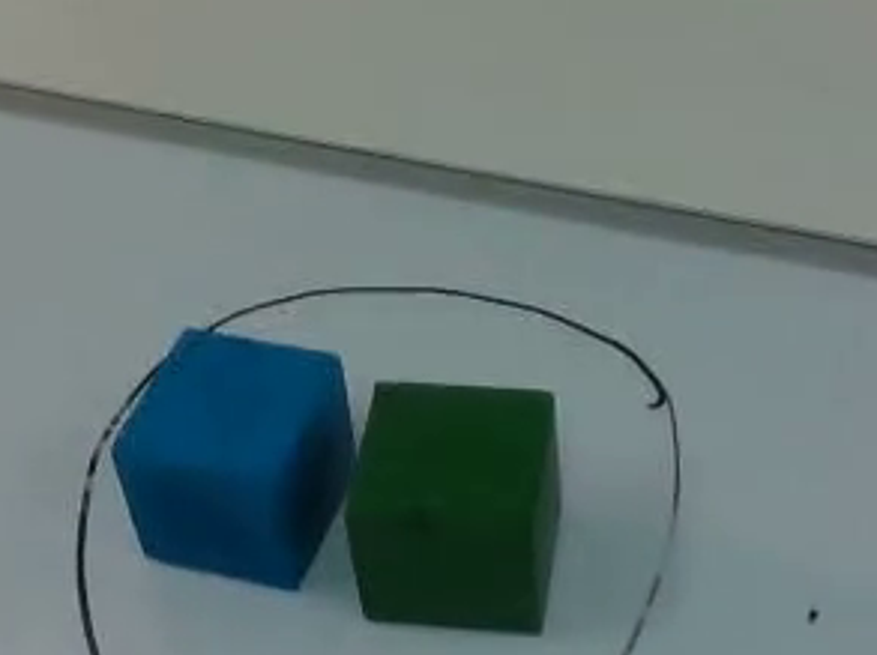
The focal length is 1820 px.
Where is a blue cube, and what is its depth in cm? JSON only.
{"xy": [234, 444], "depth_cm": 49.1}
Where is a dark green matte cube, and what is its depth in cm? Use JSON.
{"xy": [453, 486], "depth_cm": 47.2}
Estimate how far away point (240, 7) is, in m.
0.735
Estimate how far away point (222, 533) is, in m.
0.509
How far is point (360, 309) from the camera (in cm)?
60.0
